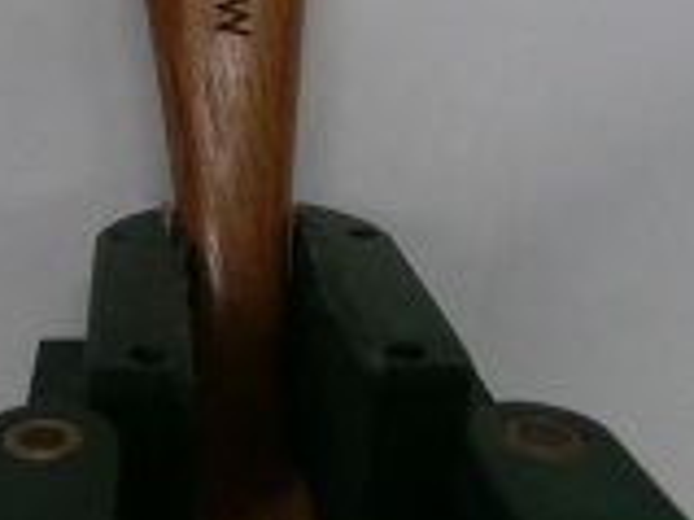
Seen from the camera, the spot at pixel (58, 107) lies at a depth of 106mm.
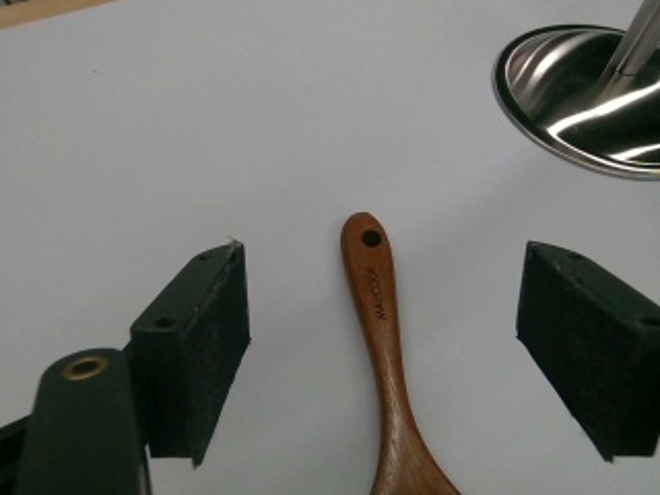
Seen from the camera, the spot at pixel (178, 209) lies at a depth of 232mm.
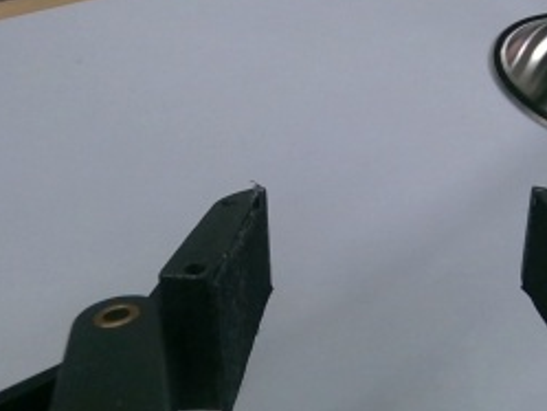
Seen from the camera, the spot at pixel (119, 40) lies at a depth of 333mm.
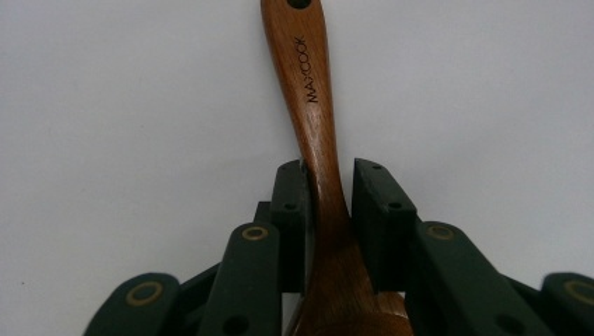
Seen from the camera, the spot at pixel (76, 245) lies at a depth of 107mm.
